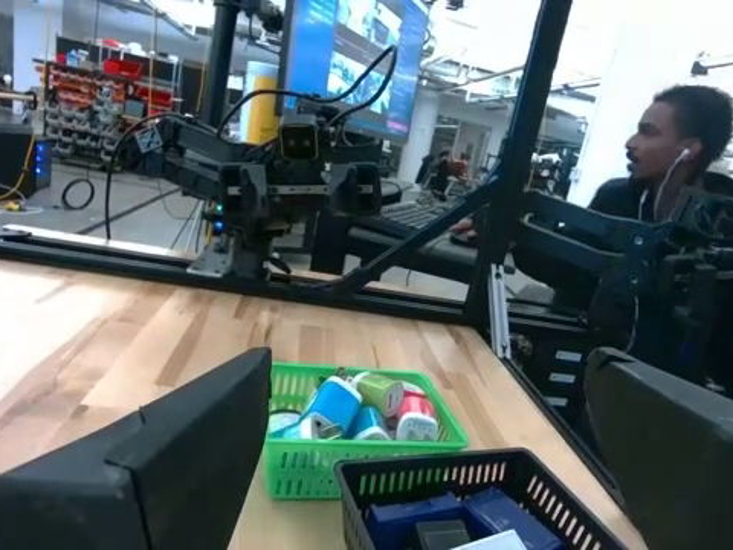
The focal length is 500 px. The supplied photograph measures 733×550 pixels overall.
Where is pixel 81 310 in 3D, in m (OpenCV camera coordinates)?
(-0.328, 0.042, 0.579)

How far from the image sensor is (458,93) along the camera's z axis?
3.669m

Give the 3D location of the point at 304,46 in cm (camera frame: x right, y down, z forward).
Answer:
(-12.5, -46.5, 101.4)

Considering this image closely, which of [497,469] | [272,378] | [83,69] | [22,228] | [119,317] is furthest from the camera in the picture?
[83,69]

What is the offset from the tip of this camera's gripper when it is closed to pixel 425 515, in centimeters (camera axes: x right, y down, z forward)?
(2.3, 13.1, 19.8)

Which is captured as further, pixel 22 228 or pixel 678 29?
pixel 678 29

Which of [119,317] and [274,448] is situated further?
[119,317]

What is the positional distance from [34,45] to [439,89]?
3.098 meters

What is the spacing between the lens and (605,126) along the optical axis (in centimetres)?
350.7

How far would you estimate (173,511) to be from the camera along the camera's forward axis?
67 millimetres

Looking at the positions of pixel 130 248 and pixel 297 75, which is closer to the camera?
pixel 130 248

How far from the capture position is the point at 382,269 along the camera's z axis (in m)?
0.749

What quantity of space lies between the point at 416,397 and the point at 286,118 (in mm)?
379

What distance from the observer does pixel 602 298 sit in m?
0.824

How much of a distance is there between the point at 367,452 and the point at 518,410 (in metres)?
0.267

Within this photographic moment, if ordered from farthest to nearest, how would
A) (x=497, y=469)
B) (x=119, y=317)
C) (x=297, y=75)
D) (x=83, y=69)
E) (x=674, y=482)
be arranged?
1. (x=83, y=69)
2. (x=297, y=75)
3. (x=119, y=317)
4. (x=497, y=469)
5. (x=674, y=482)

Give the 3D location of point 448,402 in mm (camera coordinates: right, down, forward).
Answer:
(88, 138, 529)

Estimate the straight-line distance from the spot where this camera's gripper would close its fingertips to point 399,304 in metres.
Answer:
0.668

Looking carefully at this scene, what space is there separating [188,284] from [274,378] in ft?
1.189

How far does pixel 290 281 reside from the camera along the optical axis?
774mm

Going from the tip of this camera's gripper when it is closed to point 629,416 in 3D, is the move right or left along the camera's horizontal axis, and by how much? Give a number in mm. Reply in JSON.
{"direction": "right", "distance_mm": 33}

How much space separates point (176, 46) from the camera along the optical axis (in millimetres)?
3814

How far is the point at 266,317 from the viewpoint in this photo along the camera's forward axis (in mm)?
669

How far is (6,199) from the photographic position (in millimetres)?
3695

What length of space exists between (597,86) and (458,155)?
1194 mm

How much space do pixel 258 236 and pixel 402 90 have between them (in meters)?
0.875

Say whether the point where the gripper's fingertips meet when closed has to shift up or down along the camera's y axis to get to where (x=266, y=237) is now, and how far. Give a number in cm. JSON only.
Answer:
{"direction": "up", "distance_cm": 7.4}
